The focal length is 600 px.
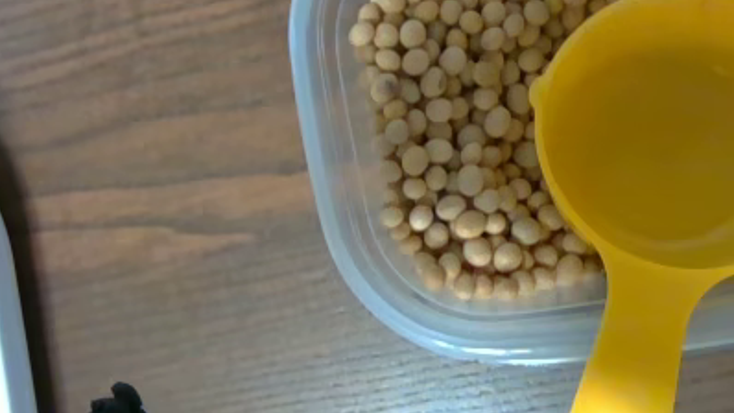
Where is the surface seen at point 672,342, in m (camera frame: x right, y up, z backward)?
(0.061, -0.027, -0.114)

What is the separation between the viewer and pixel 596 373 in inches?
4.60

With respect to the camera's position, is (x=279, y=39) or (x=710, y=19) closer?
(x=710, y=19)

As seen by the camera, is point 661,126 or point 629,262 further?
point 661,126

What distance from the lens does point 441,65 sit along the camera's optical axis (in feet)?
0.506

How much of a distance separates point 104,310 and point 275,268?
0.074 metres

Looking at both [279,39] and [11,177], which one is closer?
[279,39]

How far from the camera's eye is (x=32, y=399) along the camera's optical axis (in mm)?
237

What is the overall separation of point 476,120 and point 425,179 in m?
0.021

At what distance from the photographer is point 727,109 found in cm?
13.5

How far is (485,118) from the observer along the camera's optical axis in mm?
154

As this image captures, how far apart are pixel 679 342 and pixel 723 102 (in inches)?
2.43

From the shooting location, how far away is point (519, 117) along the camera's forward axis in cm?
15.3

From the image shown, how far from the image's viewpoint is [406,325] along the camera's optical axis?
140 mm

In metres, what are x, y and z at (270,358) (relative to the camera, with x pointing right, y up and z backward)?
(-0.035, -0.056, -0.226)

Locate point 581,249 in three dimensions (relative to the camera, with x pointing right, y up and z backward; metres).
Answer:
(0.054, -0.011, -0.145)

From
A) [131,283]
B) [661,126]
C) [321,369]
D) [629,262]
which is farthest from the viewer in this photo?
[131,283]

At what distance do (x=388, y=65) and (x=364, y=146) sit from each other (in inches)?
0.88

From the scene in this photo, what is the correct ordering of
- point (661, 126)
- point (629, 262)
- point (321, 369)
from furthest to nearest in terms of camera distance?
point (321, 369)
point (661, 126)
point (629, 262)

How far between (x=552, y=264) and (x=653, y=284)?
0.033 m

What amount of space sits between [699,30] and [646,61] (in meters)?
0.013

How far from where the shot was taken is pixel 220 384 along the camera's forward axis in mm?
231

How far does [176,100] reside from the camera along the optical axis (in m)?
0.236
